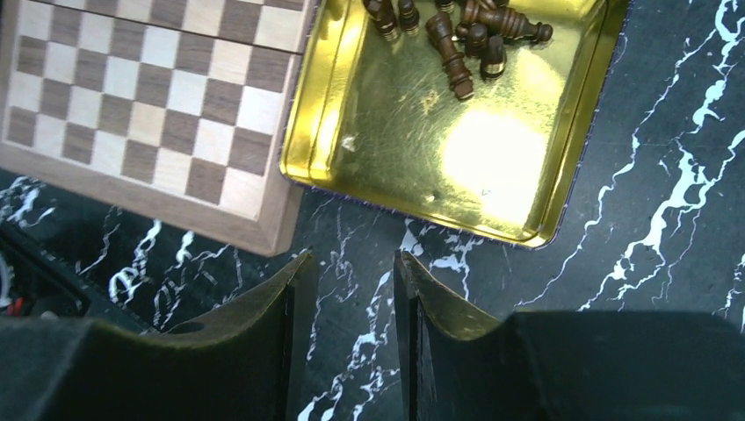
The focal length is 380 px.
The left/right gap between the gripper fingers and the dark pawn seen at (492, 54) measures 80 mm to the right.
To line the gripper up with the gold tin seen at (466, 164), it needs to move 74 mm to the right.
To bring the tool in line with the checkered wooden board seen at (146, 104), nudge it left.
Only counting the approach direction, the dark pawn seen at (492, 54) is forward of the fingertip plane by 134 mm.
The approach depth from the fingertips to the gold tin seen at (466, 164) is about 111 mm.
